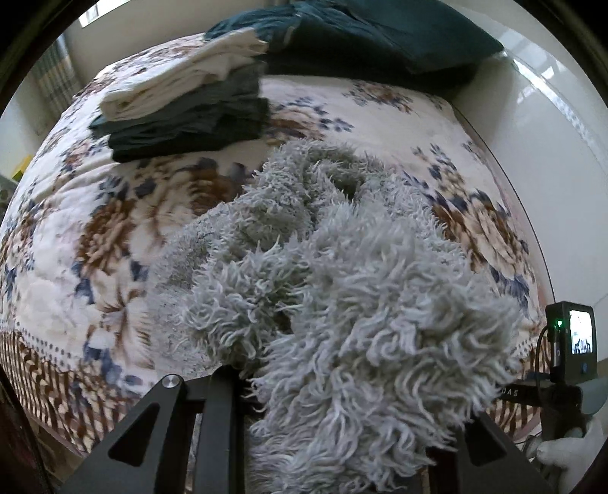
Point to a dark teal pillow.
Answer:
(380, 34)

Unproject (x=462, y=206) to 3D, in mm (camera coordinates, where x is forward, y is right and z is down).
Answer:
(382, 312, -99)

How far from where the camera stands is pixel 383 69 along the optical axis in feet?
1.78

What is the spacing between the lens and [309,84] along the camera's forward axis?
0.49m

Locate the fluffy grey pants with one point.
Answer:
[342, 288]

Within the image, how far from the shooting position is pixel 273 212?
10.8 cm

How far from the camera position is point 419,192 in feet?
1.24

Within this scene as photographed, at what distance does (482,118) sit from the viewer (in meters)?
0.55

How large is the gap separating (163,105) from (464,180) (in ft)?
2.04

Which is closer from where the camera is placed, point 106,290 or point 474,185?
point 106,290

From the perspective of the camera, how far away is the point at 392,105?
496mm

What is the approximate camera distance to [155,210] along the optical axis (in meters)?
0.32

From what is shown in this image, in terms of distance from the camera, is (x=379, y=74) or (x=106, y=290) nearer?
(x=106, y=290)

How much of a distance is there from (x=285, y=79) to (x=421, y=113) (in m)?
0.39

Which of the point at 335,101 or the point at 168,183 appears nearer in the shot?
the point at 168,183

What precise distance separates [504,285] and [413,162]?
0.31 meters

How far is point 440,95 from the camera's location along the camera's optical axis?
0.61 metres

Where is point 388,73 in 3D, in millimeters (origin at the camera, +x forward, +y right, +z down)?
(555, 269, -592)

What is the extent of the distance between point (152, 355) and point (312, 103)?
0.57 m
